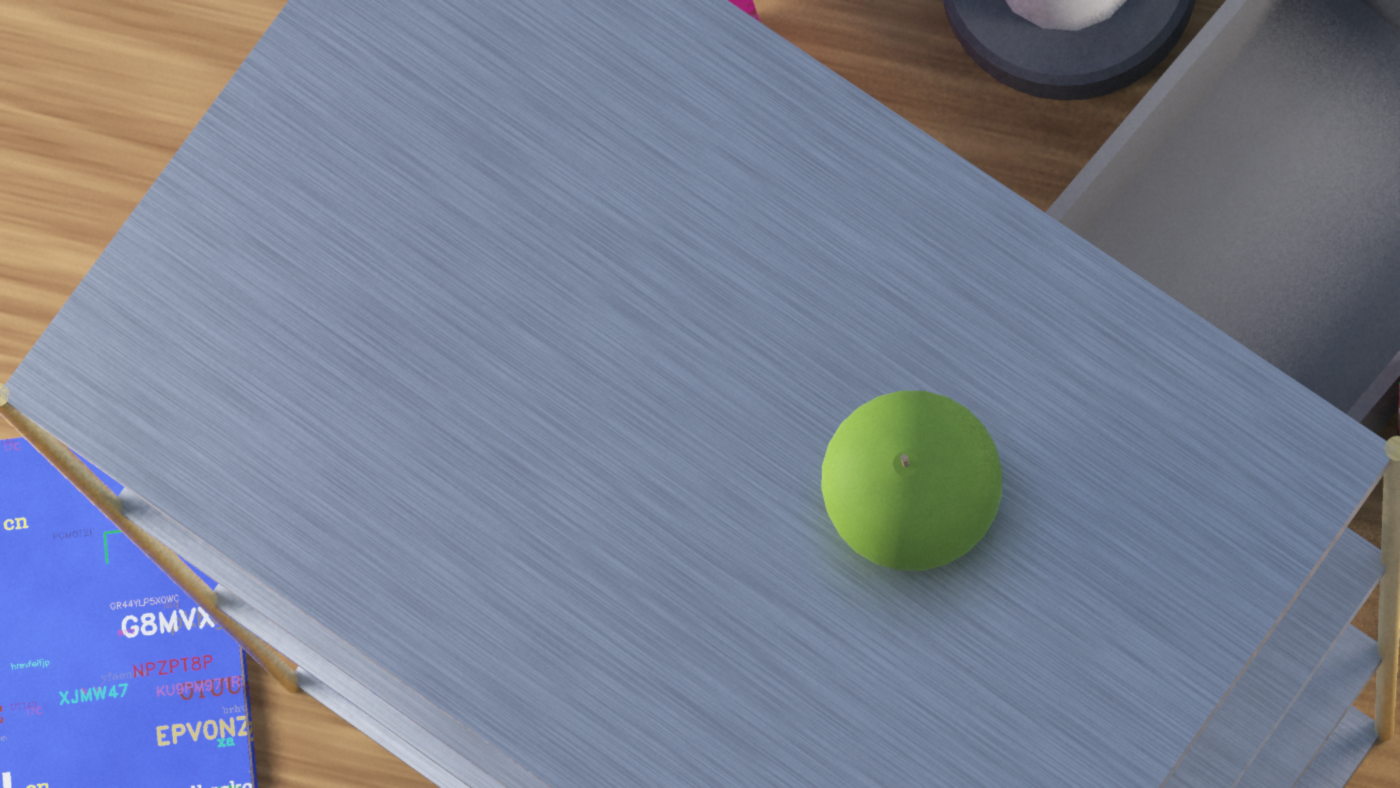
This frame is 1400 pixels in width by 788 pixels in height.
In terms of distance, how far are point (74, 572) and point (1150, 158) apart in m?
0.54

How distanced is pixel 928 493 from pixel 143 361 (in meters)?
0.30

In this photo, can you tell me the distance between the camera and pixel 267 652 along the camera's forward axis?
274.3 cm

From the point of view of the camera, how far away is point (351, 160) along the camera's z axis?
2.21 metres

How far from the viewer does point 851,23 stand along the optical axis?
9.438ft

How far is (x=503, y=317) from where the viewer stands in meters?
2.20

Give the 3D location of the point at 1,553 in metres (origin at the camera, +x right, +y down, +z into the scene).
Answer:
(-0.330, 0.075, 2.846)

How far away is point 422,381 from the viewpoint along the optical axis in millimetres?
2194

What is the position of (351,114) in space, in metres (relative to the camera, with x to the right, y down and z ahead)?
(-0.128, -0.103, 2.218)

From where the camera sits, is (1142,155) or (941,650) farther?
(1142,155)

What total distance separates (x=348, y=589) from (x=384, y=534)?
2.4cm

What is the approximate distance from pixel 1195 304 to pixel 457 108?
69.5 cm

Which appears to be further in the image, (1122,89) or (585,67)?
(1122,89)

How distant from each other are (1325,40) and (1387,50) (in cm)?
3.0

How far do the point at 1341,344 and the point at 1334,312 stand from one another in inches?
0.62

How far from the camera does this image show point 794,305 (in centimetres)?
218.6

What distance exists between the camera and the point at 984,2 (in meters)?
2.84

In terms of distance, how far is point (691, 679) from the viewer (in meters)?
2.16

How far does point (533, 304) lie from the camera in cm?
219.6

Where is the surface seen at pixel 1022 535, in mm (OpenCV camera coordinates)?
(116, 51, 2159)
